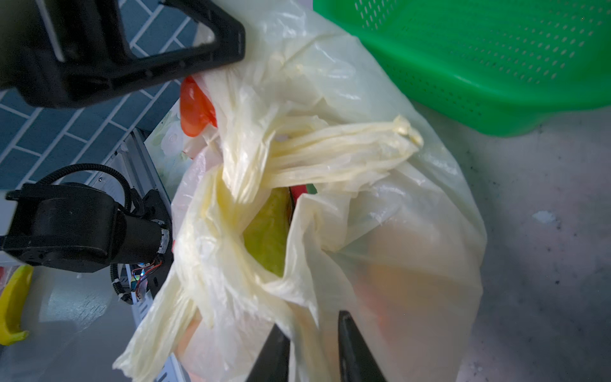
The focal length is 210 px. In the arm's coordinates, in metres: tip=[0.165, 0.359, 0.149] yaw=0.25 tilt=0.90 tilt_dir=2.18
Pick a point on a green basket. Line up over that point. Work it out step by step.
Green basket: at (501, 62)
Where the gripper would land: (365, 302)
Gap right in the picture ~ 0.160 m
Gap up in the picture ~ 0.216 m
Picture right, in the arm's axes = (cos(yaw), sin(yaw)) = (cos(0.25), sin(0.25)) = (0.969, 0.247)
Picture up, in the arm's axes = (-sin(yaw), cos(yaw)) = (-0.247, 0.969)
Move = gap right * picture right + gap up * picture up = 0.160 * (0.969, 0.247) + 0.216 * (-0.247, 0.969) = (0.102, 0.249) m
Goal = tip + move = (0.165, 0.359) + (0.102, 0.249) = (0.267, 0.608) m
Distance to move = sqrt(0.102**2 + 0.249**2) = 0.269 m
Lined up already (within 0.02 m)? 0.269 >= 0.02, so no
